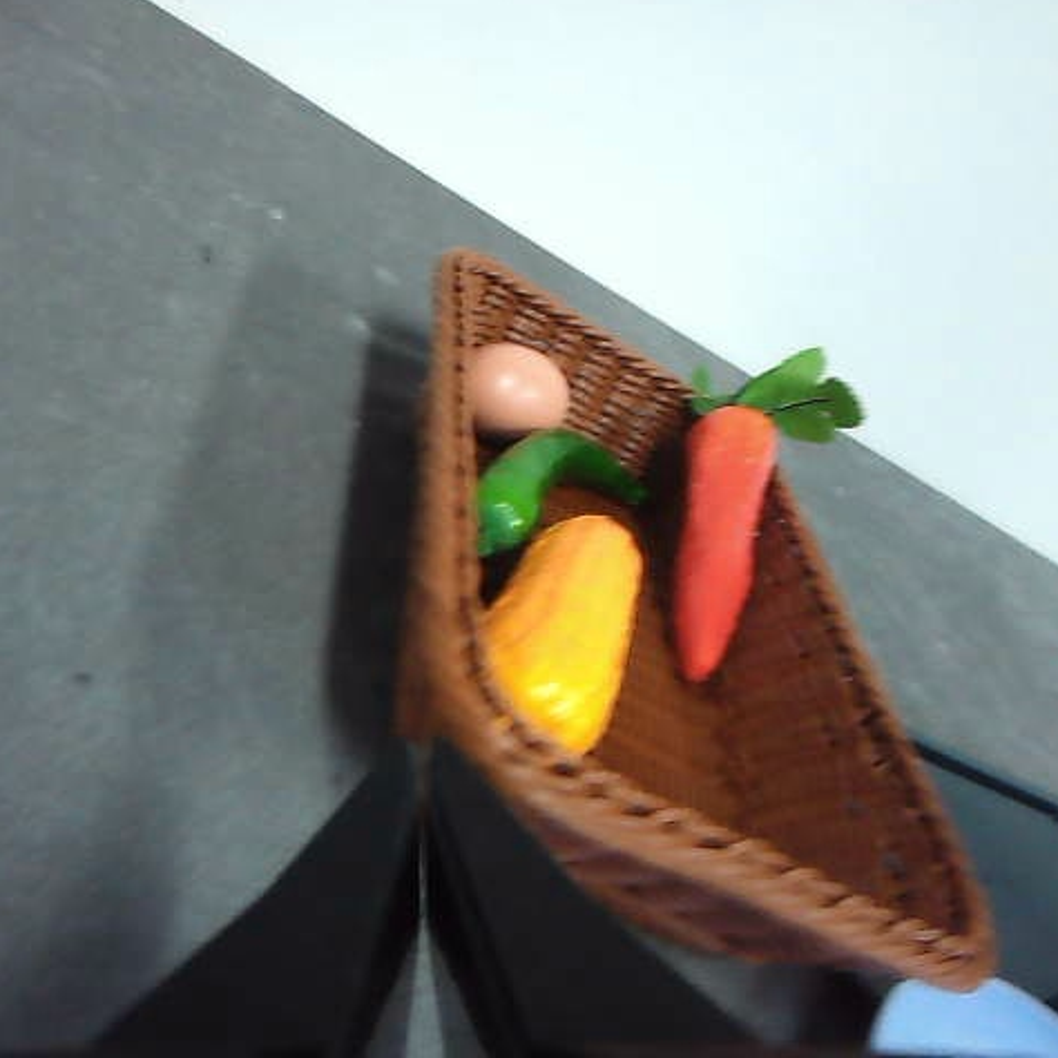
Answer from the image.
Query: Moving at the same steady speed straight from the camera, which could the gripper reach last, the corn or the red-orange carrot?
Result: the red-orange carrot
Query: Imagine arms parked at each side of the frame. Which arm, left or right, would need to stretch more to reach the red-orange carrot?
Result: left
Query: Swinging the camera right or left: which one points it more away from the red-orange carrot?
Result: left
